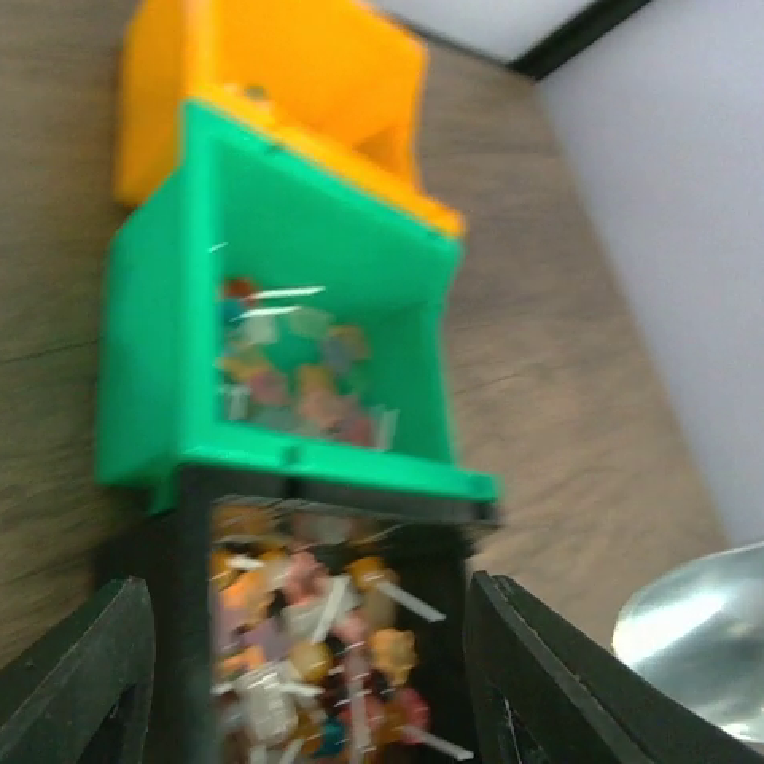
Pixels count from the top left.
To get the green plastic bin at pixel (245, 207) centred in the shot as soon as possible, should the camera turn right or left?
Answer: Left.
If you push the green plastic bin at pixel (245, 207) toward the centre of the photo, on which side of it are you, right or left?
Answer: Left.
